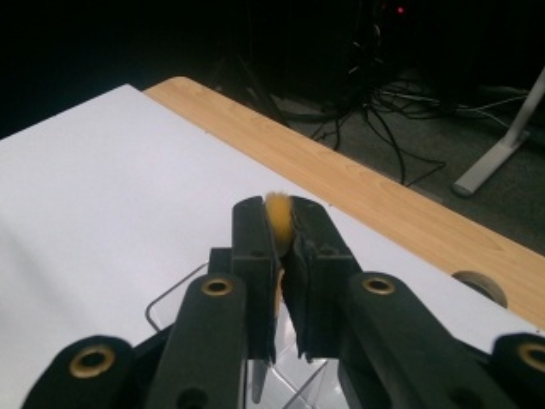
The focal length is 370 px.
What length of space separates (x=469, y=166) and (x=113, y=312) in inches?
58.41

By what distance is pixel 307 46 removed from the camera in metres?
1.53

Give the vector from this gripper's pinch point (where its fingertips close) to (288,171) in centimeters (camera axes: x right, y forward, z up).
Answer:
(1.9, 35.1, 4.8)

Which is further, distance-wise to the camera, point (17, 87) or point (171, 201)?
point (17, 87)

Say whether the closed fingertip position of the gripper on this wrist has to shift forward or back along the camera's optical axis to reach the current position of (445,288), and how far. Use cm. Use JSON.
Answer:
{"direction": "forward", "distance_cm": 21.7}

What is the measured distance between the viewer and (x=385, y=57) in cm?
181.1

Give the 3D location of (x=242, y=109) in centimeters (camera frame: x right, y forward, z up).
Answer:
(-4.6, 56.1, 14.4)

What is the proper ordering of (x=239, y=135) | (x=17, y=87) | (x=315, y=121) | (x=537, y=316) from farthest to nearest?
(x=315, y=121) → (x=17, y=87) → (x=239, y=135) → (x=537, y=316)

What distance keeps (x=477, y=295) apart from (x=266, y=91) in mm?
1505

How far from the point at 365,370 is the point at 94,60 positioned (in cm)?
130.7

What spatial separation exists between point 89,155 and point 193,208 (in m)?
0.17

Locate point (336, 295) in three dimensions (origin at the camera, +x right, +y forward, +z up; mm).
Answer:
(13, 78, -19)

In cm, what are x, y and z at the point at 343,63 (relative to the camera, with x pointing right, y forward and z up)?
(28.7, 154.2, 57.6)

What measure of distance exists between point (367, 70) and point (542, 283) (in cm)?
149.8

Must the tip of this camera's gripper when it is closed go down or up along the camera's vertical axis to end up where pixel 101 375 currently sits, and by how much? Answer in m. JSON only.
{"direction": "down", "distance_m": 0.018}

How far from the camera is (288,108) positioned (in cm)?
171.4

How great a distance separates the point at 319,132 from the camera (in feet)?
5.33

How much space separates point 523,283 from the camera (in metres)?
0.35

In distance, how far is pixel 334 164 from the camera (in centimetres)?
47.3

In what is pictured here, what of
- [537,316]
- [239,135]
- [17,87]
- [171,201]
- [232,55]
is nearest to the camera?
[537,316]

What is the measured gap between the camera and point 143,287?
0.33m

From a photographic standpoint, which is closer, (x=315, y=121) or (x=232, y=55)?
(x=232, y=55)

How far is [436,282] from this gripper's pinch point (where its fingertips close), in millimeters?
271

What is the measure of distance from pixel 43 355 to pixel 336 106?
156.8 centimetres

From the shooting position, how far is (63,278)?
0.33 metres

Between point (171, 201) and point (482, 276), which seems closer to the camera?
point (482, 276)

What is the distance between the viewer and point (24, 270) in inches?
13.10
